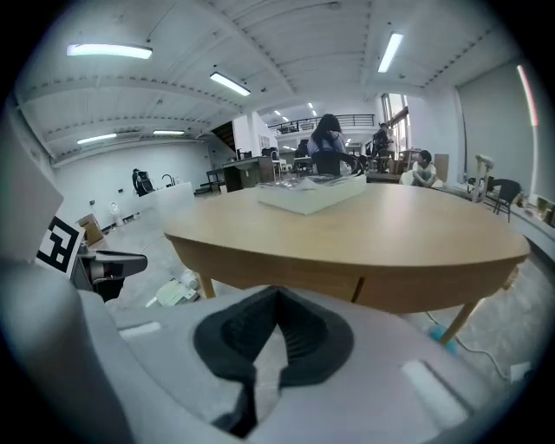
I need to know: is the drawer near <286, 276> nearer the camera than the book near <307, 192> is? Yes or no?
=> yes
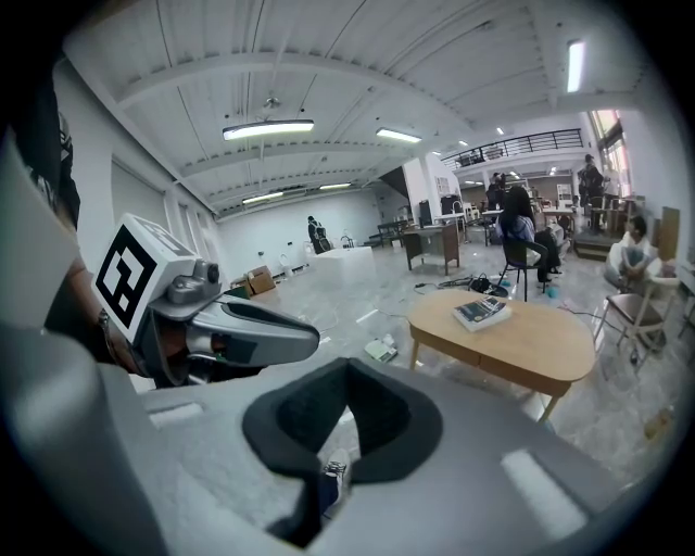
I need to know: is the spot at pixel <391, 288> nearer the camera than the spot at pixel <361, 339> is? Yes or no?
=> no
